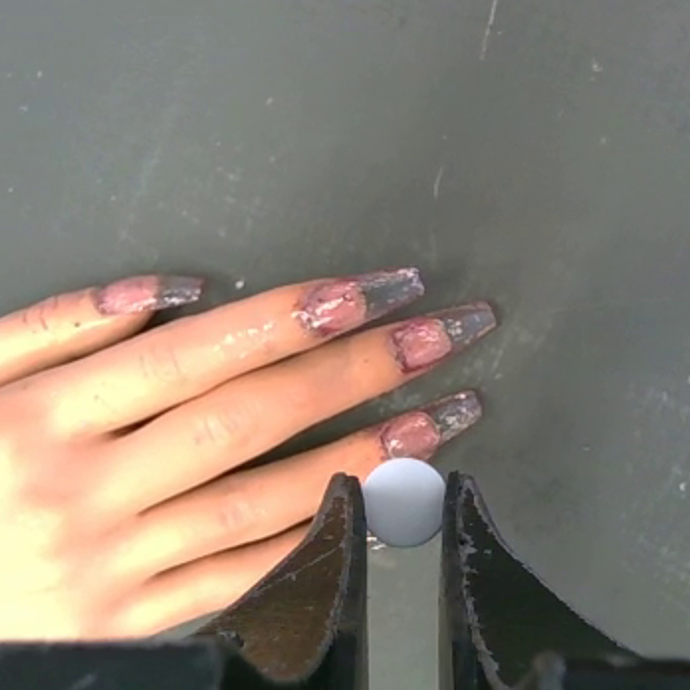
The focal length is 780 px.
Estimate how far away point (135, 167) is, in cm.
19.4
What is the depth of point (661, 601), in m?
0.175
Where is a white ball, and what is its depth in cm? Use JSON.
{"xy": [405, 488], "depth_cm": 13.3}
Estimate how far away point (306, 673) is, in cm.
6.4
